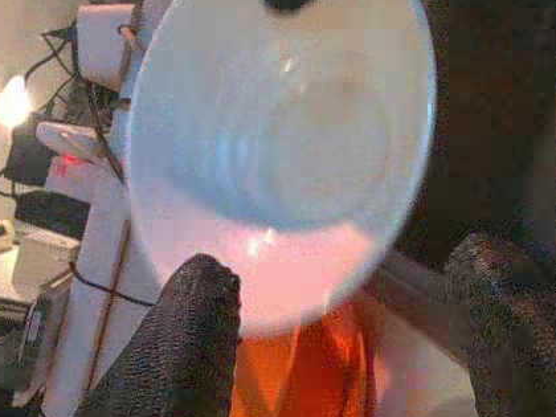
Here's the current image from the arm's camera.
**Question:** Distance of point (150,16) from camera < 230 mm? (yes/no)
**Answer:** no

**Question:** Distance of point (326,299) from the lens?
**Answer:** Roughly 183 mm from the viewpoint.

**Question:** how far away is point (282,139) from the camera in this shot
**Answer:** The depth is 252 mm.

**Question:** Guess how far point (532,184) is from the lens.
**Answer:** Roughly 467 mm.

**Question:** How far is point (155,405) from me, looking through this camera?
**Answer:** 63 mm from the camera.

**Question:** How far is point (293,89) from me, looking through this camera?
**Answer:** 249 mm from the camera.

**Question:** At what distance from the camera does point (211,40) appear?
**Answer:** Around 254 mm.

